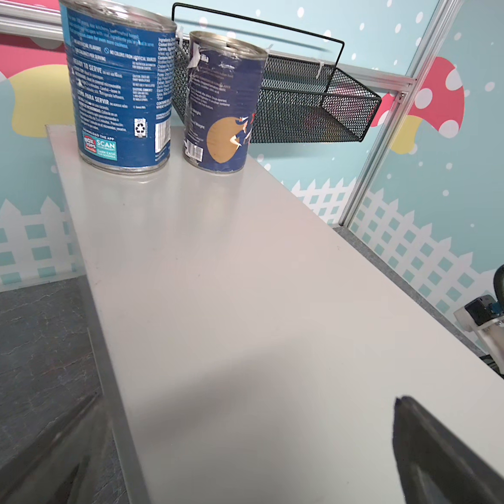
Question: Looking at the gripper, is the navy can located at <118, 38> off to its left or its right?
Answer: Left, judging by the image.

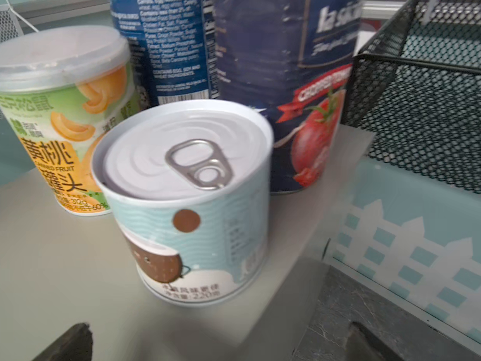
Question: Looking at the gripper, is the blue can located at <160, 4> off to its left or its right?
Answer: Left, judging by the image.

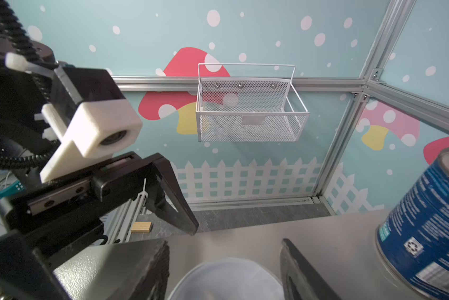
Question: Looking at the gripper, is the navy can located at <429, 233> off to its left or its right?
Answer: Right, judging by the image.

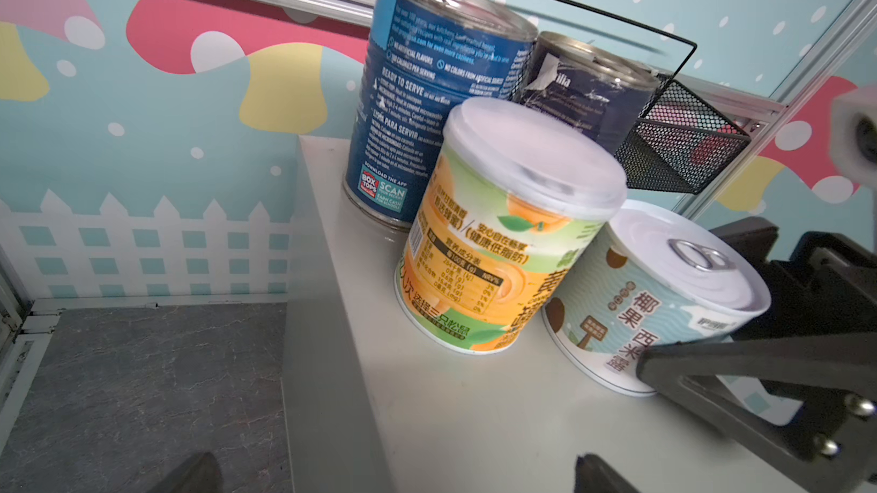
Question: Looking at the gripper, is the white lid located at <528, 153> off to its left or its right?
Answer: Right, judging by the image.

